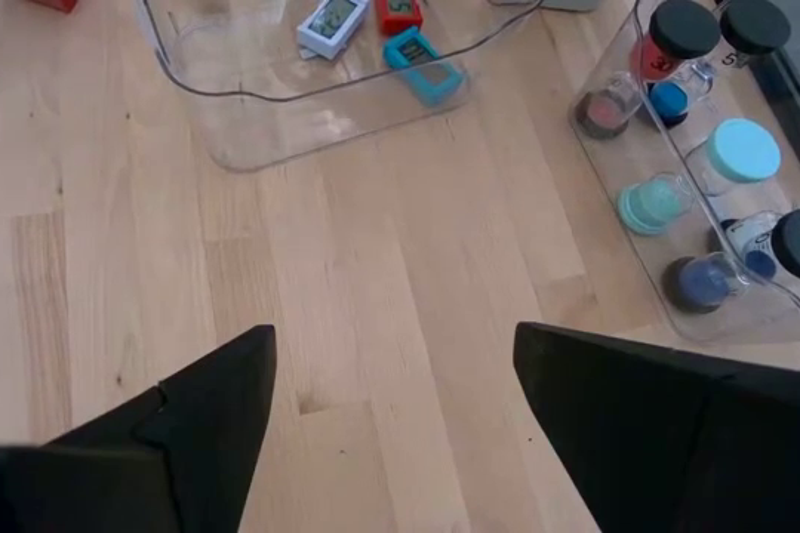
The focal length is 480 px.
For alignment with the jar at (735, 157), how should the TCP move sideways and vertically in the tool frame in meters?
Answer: right: 0.225, up: 0.014
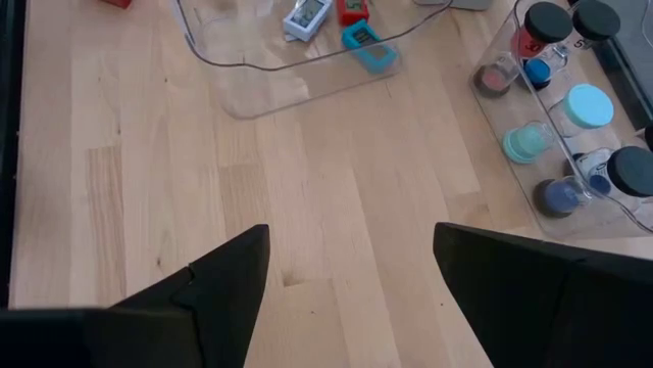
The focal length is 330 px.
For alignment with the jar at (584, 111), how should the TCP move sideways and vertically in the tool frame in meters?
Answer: right: 0.225, up: 0.011
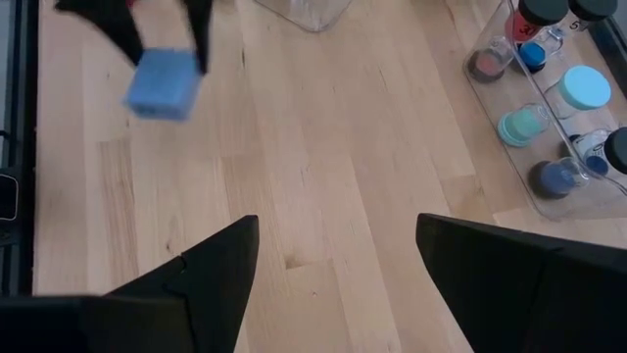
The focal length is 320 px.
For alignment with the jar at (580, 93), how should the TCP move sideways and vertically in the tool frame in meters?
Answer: right: 0.234, up: 0.024
